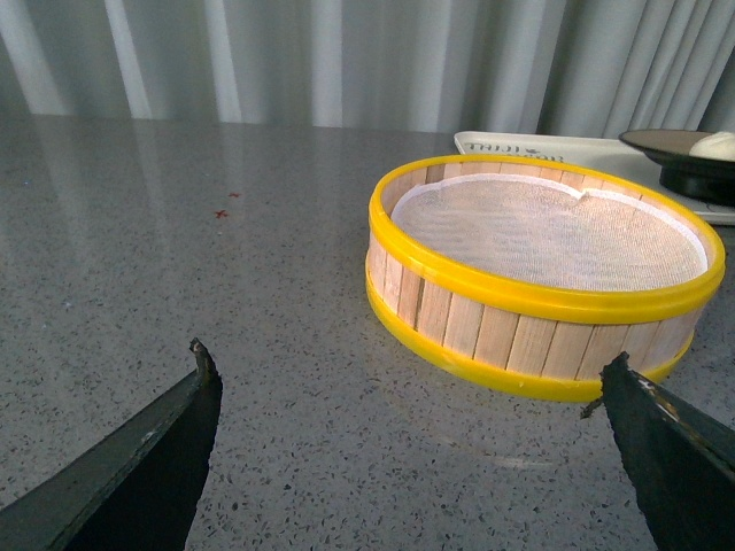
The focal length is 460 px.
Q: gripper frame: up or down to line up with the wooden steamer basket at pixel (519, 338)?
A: down
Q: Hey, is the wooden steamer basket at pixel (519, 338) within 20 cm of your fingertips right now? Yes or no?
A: yes
